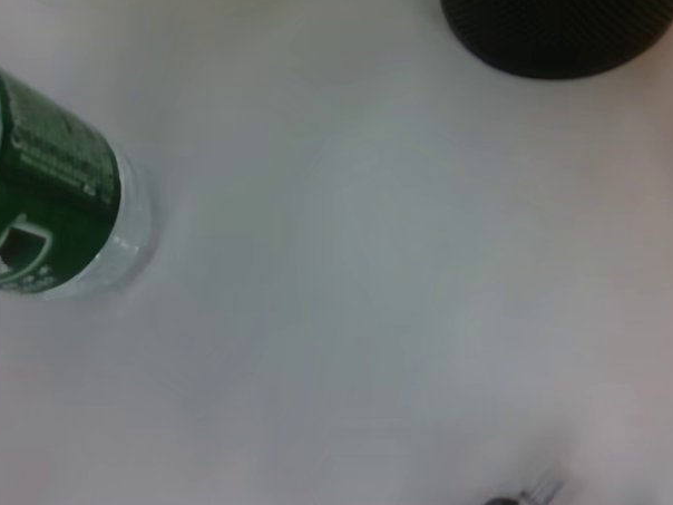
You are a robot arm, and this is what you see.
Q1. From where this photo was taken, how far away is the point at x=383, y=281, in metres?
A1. ~0.215 metres

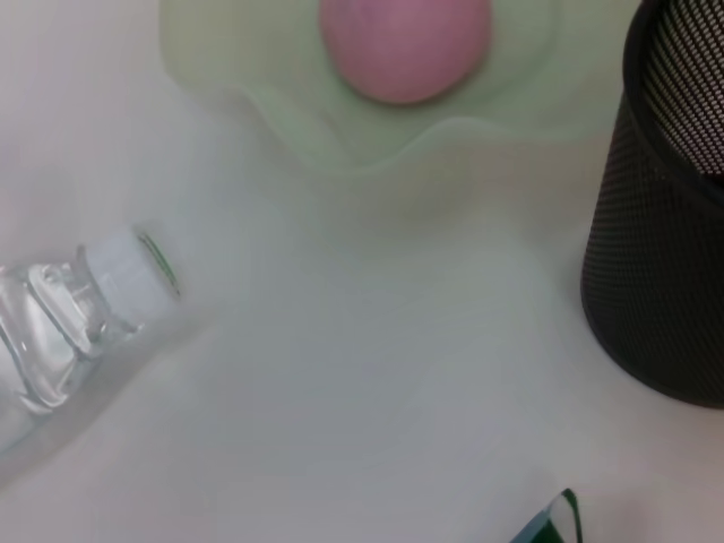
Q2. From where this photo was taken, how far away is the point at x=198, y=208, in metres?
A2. ~0.275 metres

